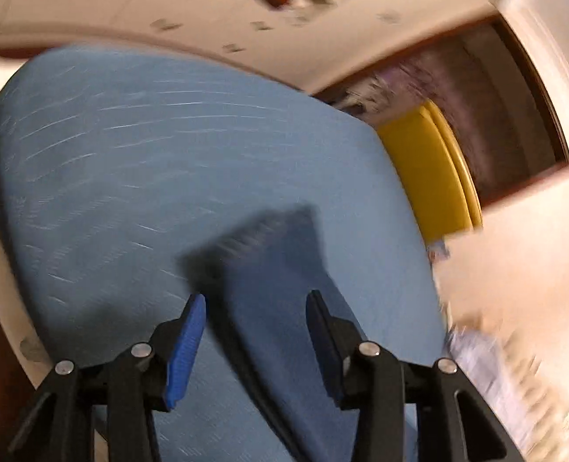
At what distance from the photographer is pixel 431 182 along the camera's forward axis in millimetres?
1462

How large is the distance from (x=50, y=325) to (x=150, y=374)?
0.077 metres

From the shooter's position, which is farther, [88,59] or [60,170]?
[88,59]

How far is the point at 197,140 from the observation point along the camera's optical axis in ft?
0.717

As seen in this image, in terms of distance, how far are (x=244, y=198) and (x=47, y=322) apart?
19.0 centimetres

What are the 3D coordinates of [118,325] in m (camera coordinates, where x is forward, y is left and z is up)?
(0.119, 0.087, -0.051)

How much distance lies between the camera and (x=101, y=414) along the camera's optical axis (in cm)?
9.4

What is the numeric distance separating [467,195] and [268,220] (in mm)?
1593

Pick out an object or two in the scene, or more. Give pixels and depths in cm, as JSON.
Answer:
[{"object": "jeans", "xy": [271, 267], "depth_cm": 22.9}, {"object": "bed", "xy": [136, 171], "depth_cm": 16.0}]

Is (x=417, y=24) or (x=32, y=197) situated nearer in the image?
(x=32, y=197)

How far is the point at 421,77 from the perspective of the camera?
8.872 ft

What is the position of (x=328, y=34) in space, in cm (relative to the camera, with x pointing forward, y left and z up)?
(148.2, -33.1, 132.8)

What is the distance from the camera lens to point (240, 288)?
0.189m

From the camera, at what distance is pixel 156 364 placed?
0.069m

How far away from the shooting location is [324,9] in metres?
1.201

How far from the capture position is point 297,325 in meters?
0.236

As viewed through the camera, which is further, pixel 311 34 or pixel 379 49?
pixel 379 49

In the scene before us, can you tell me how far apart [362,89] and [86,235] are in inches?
111.55
